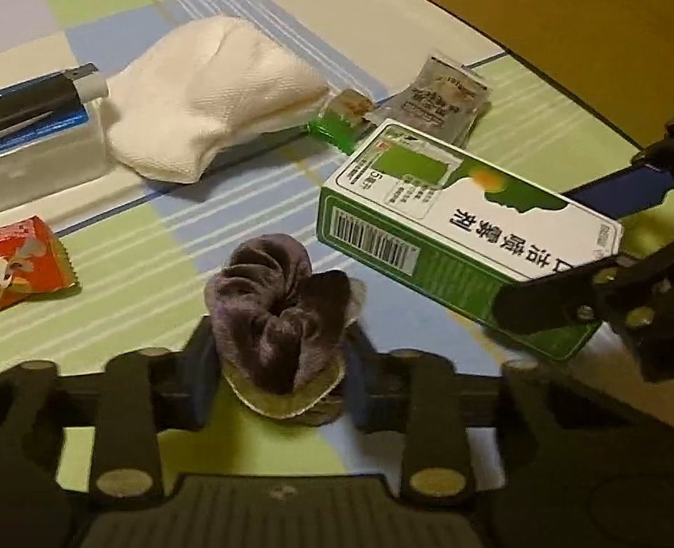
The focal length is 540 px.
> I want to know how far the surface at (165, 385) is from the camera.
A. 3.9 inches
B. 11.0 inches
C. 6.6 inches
A.
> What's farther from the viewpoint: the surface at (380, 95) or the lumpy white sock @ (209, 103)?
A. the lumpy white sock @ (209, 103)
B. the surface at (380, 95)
B.
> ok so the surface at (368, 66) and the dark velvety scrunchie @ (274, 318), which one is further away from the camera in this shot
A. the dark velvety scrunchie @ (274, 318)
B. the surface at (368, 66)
B.
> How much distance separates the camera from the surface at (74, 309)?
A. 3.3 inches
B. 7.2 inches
B.
